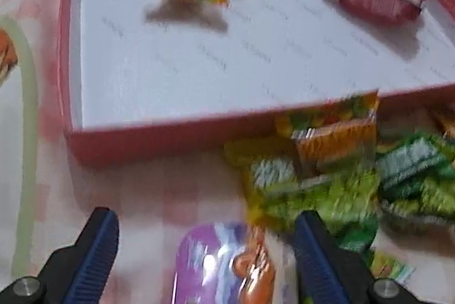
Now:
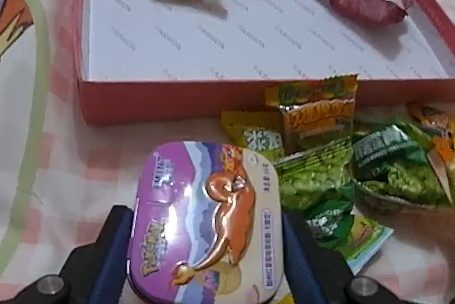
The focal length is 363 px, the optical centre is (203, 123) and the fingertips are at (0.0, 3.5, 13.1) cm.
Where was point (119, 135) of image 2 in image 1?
[117, 178]
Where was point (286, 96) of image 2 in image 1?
[299, 121]
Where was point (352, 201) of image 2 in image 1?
[376, 232]
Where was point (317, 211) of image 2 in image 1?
[338, 241]
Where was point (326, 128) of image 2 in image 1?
[345, 153]
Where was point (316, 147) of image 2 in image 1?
[338, 172]
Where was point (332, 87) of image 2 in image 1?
[350, 106]
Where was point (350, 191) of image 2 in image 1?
[374, 223]
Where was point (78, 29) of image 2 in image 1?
[64, 65]
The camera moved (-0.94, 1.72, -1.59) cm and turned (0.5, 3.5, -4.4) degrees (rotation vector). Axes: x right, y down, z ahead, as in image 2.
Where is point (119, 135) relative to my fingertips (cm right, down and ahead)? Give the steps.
In image 1: (117, 178)
Lens distortion: small
With the camera's turn undone = (117, 178) rotated by (-0.5, -3.5, 4.4) degrees = (89, 174)
Parallax in y = 174 - 135 = 39 px
Pixels from centre = 174 - 123 = 51 px
Depth = (focal length * move down - pixels from centre * move ahead) / parallax = (363 * 1.72 - 51 * (-1.59)) / 39 = (624.36 - (-81.09)) / 39 = 705.45 / 39 = 18.1 cm
Right of the camera = (x - centre x) * depth / focal length = (119 - 203) * 18.1 / 363 = -4.2 cm
Down from the camera = (y - centre y) * depth / focal length = (135 - 123) * 18.1 / 363 = 0.6 cm
Offset = (right, down, depth) - fingertips = (-4.2, 0.6, 18.1) - (0.0, 3.5, 13.1) = (-4.2, -2.9, 5.0) cm
Would closing now pinch that exact spot? no
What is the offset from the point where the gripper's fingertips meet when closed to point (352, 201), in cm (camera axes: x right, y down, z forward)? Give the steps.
In image 1: (376, 232)
Lens distortion: too large to triangulate
Estimated depth: about 14.9 cm
Right of the camera: about 6.6 cm
Down from the camera: about 3.4 cm
Offset = (right, down, depth) - fingertips = (6.6, 3.4, 14.9) - (0.0, 3.5, 13.1) = (6.6, -0.1, 1.8) cm
Would closing now pinch that exact spot? no
